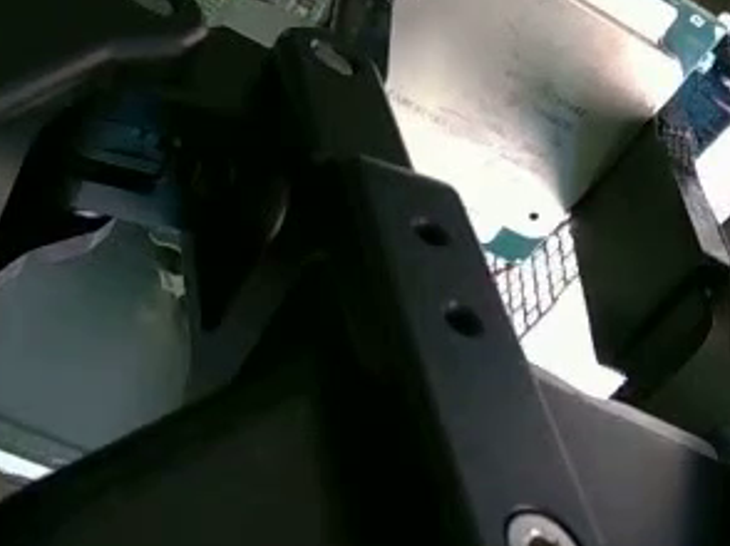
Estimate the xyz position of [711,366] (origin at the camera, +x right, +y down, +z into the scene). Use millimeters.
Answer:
(41, 11, 115)

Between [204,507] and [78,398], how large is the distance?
0.28 m

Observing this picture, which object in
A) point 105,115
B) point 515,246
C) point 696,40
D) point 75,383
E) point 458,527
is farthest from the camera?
point 75,383

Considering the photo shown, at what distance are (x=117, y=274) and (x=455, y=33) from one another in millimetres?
259

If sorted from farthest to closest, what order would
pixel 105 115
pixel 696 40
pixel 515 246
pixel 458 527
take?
1. pixel 515 246
2. pixel 696 40
3. pixel 105 115
4. pixel 458 527

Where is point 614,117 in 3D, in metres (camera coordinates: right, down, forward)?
(0.039, -0.024, 0.150)

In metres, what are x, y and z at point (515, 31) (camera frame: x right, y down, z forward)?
(0.022, -0.035, 0.141)

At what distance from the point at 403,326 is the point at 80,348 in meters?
0.29

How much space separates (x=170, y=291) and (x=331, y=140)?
293 millimetres

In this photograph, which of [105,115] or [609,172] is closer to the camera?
[105,115]

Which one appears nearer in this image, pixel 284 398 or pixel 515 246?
pixel 284 398

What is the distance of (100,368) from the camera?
34.5cm

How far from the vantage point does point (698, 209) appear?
0.457ft

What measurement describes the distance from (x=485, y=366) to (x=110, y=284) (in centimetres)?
31.1

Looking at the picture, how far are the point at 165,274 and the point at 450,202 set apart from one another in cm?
30.2

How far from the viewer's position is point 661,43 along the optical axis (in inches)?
5.59

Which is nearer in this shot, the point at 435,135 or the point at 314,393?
the point at 314,393

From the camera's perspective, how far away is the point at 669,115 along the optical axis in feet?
0.50

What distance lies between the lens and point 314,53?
4.53 inches

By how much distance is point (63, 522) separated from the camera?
0.209ft

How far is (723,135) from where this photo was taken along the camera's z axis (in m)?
0.20

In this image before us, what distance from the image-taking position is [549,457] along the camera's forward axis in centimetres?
7.4

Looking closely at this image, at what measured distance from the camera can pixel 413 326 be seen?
0.258 ft
